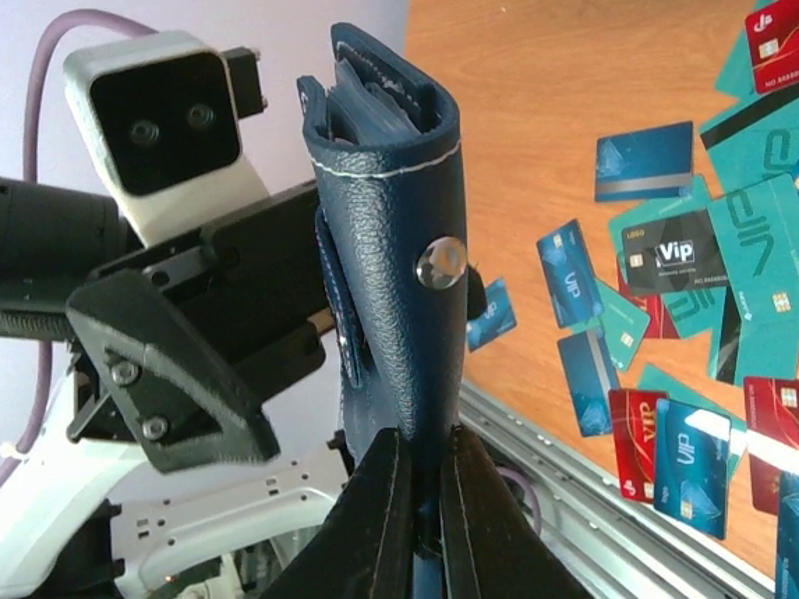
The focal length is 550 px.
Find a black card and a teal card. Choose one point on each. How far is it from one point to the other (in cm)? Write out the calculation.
Black card: pixel (672, 254), depth ≈ 39.6 cm
Teal card: pixel (766, 243), depth ≈ 34.1 cm
Offset in the image plane ≈ 3.5 cm
Depth offset = 39.6 − 34.1 = 5.5 cm
Distance = √(offset in the image plane² + depth offset²) = √(3.5² + 5.5²) = 6.5 cm
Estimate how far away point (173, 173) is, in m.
0.185
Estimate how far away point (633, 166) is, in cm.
42.5
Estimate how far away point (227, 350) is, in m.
0.198
